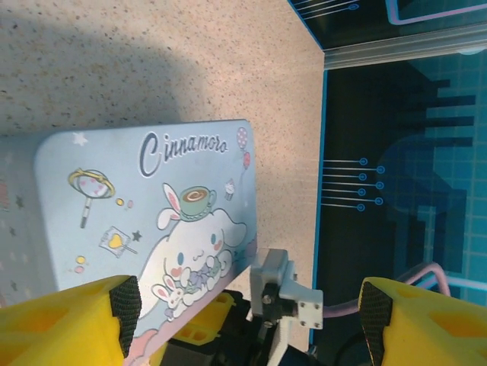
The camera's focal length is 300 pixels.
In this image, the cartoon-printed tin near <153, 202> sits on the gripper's left.
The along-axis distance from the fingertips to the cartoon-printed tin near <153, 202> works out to 7.2 cm.
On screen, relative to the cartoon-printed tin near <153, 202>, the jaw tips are lower.
